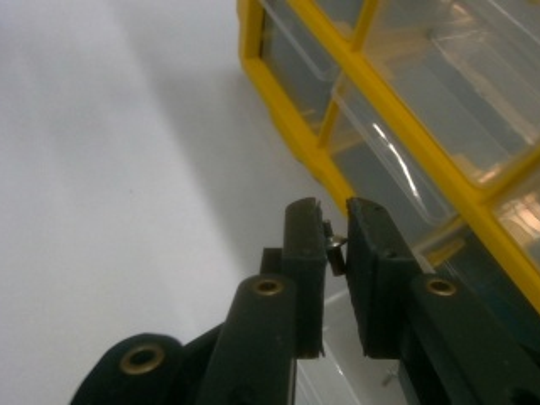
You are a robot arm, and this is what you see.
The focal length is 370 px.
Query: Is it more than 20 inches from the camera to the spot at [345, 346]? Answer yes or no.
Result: No
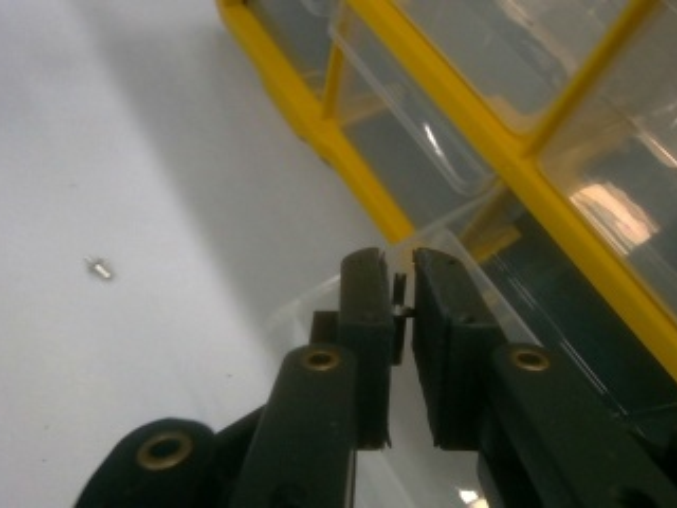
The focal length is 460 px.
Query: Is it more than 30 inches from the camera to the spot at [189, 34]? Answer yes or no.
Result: No
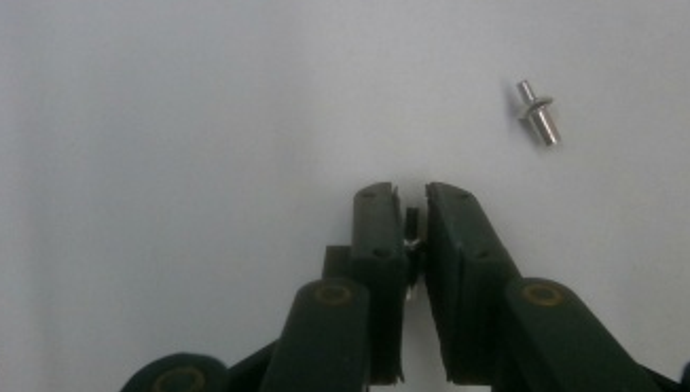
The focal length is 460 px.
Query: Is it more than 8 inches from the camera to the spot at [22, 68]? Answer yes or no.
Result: No
